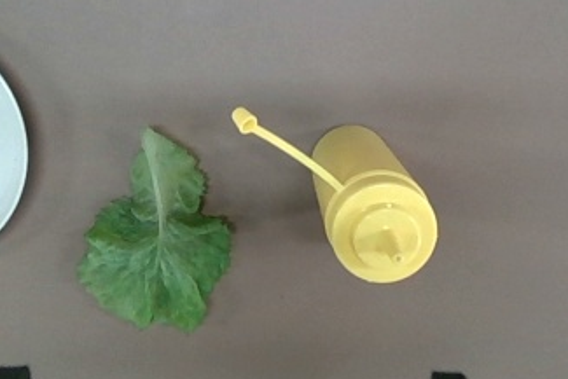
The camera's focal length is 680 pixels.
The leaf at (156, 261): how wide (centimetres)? around 11.0 cm
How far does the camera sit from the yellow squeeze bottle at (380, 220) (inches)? around 14.9 in
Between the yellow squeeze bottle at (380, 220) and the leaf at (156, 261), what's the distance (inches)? around 9.1 in
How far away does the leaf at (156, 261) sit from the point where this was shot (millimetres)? around 541 mm
